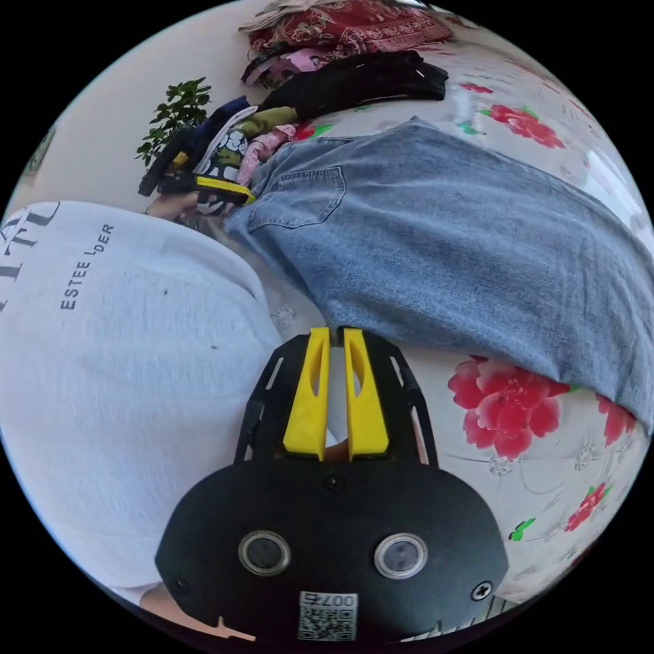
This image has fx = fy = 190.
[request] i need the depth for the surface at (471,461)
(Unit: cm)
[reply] 11.2 cm
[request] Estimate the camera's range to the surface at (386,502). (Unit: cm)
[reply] 3.8 cm
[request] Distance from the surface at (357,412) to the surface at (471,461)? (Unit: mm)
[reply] 139 mm
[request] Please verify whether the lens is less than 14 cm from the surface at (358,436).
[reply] yes
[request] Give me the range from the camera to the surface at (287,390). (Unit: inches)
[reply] 3.2 in
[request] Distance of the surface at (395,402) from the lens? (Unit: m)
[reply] 0.073 m
